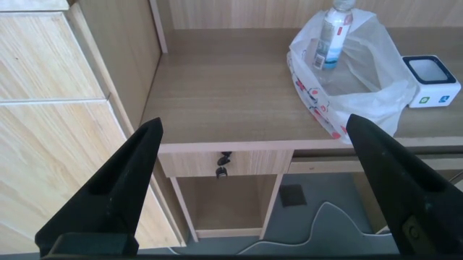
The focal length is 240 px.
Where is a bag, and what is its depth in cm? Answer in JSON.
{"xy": [378, 100], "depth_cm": 35.4}
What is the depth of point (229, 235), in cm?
96.9
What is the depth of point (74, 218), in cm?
7.3
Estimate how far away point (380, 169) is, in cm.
9.9
